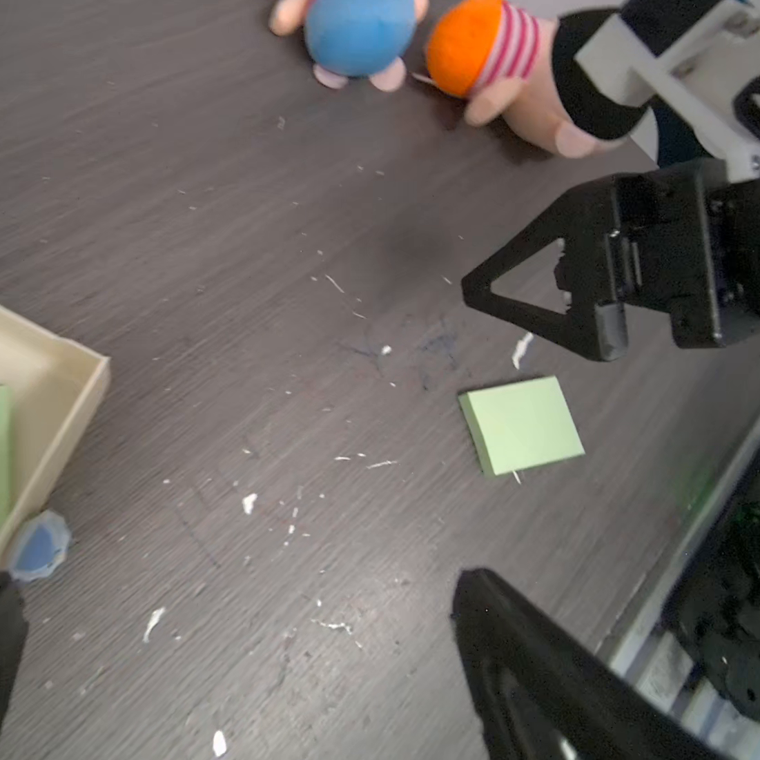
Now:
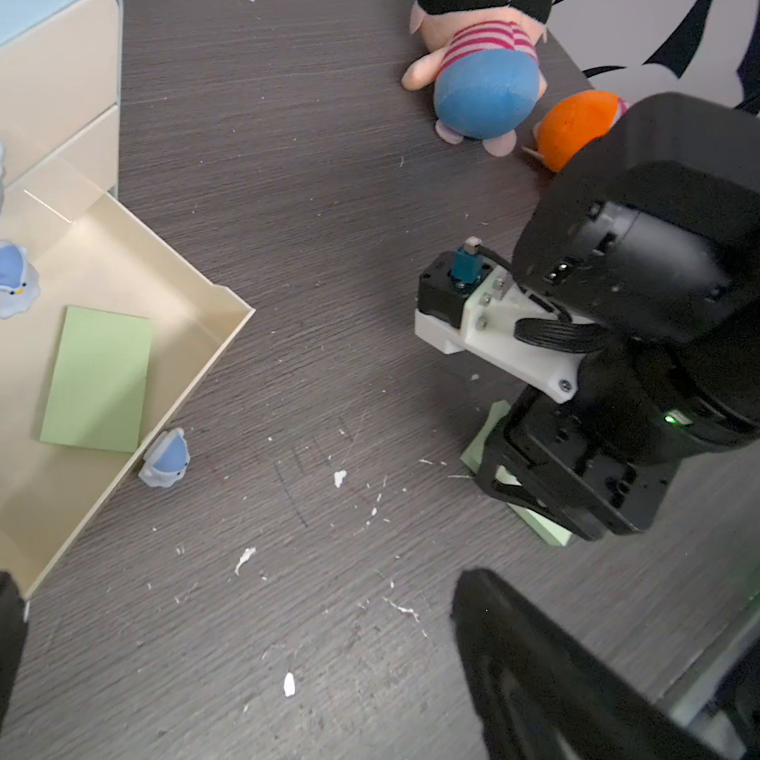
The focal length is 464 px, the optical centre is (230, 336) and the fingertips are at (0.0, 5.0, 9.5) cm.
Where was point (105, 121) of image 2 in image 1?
out of view
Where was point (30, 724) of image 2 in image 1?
out of view
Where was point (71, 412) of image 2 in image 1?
out of view
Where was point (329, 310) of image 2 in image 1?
[217, 316]
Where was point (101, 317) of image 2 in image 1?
out of view
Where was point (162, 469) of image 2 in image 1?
[28, 567]
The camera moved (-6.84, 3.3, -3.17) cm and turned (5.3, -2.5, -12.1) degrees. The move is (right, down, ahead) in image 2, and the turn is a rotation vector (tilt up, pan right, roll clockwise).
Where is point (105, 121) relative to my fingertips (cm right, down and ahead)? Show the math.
Match in image 1: out of view, so can't triangulate
Depth ≈ 21.5 cm
Right of the camera ≈ -5.8 cm
Down from the camera ≈ -9.3 cm
Offset = (right, down, depth) - fingertips = (-5.8, -9.3, 21.5) - (0.0, 5.0, 9.5) = (-5.8, -14.3, 12.0) cm
Would the fingertips close on that exact spot? no
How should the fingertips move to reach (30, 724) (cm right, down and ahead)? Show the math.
Match in image 1: out of view, so can't triangulate
Depth ≈ 21.1 cm
Right of the camera ≈ -9.1 cm
Down from the camera ≈ 16.6 cm
Offset = (right, down, depth) - fingertips = (-9.1, 16.6, 21.1) - (0.0, 5.0, 9.5) = (-9.1, 11.6, 11.6) cm
Would the fingertips close on that exact spot? no
